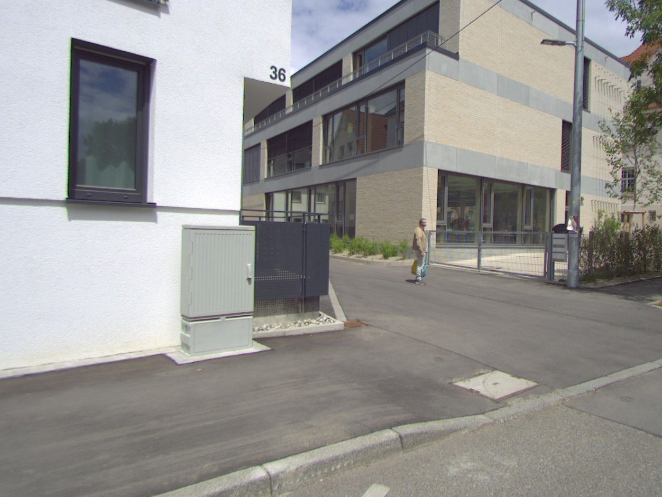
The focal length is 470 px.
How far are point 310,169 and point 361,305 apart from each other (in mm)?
18263

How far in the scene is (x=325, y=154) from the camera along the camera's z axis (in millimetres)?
25327

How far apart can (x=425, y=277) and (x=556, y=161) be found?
14.1 meters

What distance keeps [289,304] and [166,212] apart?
2.07 meters

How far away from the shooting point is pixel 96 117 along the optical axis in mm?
5313

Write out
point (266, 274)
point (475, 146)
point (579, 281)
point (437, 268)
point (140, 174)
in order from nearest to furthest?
point (140, 174), point (266, 274), point (579, 281), point (437, 268), point (475, 146)

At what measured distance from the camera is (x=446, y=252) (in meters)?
18.3

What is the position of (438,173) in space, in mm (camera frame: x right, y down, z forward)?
(4240, -2827, 18052)

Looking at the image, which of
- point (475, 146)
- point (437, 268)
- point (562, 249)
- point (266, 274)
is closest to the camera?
point (266, 274)

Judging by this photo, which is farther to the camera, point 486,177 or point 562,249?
point 486,177

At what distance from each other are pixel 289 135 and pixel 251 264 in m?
25.0

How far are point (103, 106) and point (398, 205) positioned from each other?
14602mm

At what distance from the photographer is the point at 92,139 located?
529 cm

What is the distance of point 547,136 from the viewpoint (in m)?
22.4

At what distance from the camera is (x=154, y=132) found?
5.37 metres

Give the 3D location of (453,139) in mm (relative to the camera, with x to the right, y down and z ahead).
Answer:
(4904, -4181, 18348)

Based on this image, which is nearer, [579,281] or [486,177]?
[579,281]

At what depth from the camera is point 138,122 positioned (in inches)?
213

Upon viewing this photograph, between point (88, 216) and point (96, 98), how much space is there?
1309 mm

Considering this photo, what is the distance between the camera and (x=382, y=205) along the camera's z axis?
19.9 metres

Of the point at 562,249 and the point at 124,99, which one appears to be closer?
the point at 124,99

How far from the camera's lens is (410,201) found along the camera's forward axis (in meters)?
18.2

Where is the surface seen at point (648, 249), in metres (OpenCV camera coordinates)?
(9.74, 0.06, 13.78)
